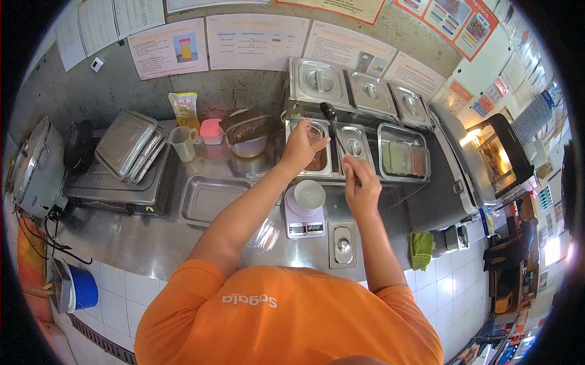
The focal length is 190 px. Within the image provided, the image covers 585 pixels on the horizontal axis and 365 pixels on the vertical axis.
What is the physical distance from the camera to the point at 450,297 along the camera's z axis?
1.360m

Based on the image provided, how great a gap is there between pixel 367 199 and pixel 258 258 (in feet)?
1.431

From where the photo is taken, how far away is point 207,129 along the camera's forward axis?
0.699 m

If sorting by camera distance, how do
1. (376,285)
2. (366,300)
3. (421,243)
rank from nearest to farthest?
(366,300), (376,285), (421,243)

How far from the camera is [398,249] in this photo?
2.490 feet

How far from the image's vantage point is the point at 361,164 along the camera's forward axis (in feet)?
1.056

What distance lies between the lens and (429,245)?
715 millimetres

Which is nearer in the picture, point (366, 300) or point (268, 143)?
point (366, 300)

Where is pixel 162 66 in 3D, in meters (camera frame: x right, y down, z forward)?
(-0.444, -0.419, 0.437)

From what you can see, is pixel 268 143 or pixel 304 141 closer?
pixel 304 141

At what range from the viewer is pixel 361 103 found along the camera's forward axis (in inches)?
19.53

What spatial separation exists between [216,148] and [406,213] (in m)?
0.945

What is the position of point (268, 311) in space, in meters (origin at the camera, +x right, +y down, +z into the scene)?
(-0.026, 0.149, 0.187)

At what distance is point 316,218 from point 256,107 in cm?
49.3

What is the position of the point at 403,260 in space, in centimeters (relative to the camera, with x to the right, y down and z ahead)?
(52.0, 33.9, 70.5)

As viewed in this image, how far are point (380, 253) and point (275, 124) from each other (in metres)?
0.606

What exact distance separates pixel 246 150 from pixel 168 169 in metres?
0.330

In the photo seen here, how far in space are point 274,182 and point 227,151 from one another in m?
0.521

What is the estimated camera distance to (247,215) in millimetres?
359

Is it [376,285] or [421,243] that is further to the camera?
[421,243]

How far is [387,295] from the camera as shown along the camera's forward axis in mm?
299

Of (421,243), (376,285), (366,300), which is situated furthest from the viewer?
(421,243)

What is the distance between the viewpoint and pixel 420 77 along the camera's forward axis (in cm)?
52.0
